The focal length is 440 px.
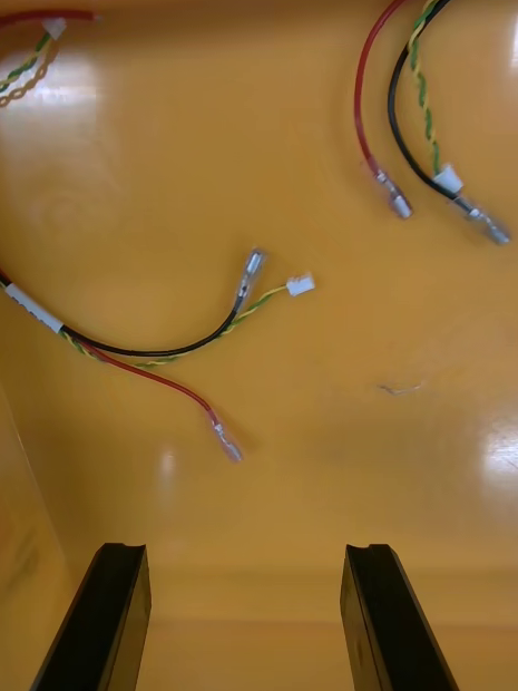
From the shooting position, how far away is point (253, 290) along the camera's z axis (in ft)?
0.51

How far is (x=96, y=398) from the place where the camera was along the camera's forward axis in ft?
0.58

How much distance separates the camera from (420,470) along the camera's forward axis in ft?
0.60

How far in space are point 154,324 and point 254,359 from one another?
0.04 m

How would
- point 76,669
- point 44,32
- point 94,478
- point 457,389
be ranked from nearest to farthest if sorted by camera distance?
point 76,669, point 44,32, point 457,389, point 94,478

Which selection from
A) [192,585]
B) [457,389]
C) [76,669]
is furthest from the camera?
[192,585]

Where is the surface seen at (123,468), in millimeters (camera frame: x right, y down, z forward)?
(-60, 54, 191)

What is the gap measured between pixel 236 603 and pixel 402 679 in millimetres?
174

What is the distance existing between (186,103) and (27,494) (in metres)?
0.17

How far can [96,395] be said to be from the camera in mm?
176

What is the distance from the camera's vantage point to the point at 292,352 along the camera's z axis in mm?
163

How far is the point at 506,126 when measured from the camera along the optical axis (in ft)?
0.42

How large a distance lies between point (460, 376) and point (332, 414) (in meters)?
0.05

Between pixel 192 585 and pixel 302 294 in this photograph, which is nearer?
pixel 302 294

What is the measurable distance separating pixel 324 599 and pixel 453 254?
17.4cm

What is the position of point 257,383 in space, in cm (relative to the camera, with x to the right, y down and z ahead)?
(-0.1, 1.5, 16.9)

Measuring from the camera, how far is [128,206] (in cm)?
14.5

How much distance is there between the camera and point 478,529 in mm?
193

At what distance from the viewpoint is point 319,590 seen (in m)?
0.21

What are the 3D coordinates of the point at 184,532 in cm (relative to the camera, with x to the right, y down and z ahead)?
(-3.5, 8.7, 20.5)

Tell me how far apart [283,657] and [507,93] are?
24.8 centimetres

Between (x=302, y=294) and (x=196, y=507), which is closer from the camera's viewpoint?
(x=302, y=294)

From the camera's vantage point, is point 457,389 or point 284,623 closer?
point 457,389
